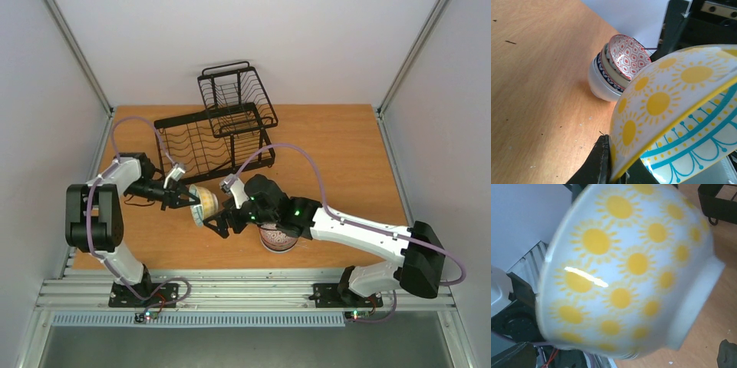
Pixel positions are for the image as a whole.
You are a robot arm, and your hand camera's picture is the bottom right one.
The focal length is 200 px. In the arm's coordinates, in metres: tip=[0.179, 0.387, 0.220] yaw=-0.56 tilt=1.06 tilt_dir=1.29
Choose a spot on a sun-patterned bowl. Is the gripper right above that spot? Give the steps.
Sun-patterned bowl: at (627, 259)
Spot straight below the gripper: (626, 354)
Offset right in the image: about 0.017 m
Offset up in the image: about 0.027 m
Image right, in the arm's axes = (cos(yaw), sin(yaw)) = (cos(-0.56), sin(-0.56)) = (0.847, -0.531)
Image up, in the arm's axes = (-sin(yaw), cos(yaw)) = (0.531, 0.847)
Move = offset right * image right + offset up * image up = 0.017 * (0.847, -0.531) + 0.027 * (0.531, 0.847) = (0.029, 0.014) m
Goal = tip + move = (0.179, 0.387) + (0.029, 0.014) = (0.208, 0.401) m
Distance to move = sqrt(0.029^2 + 0.014^2) = 0.032 m
Lined up (within 0.02 m)? 0.032 >= 0.02, so no
